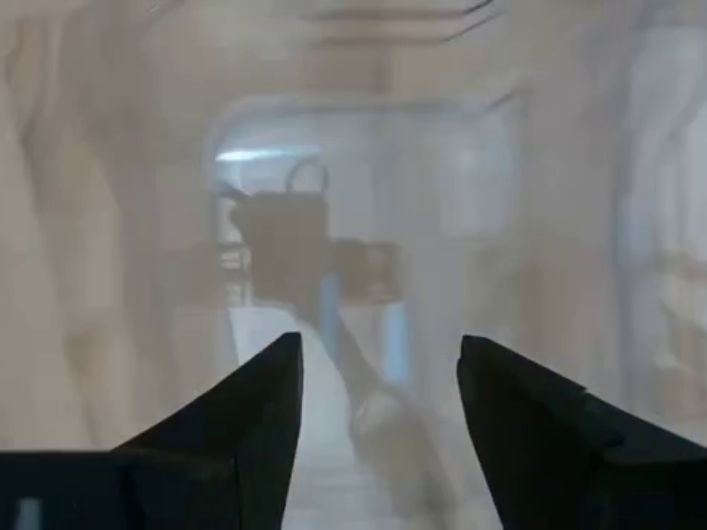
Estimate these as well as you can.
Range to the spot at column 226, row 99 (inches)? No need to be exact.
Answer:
9 inches
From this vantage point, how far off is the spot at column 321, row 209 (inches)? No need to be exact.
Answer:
10 inches
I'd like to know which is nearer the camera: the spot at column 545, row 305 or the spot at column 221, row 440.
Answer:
The spot at column 221, row 440
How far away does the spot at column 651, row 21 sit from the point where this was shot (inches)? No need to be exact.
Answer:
10 inches
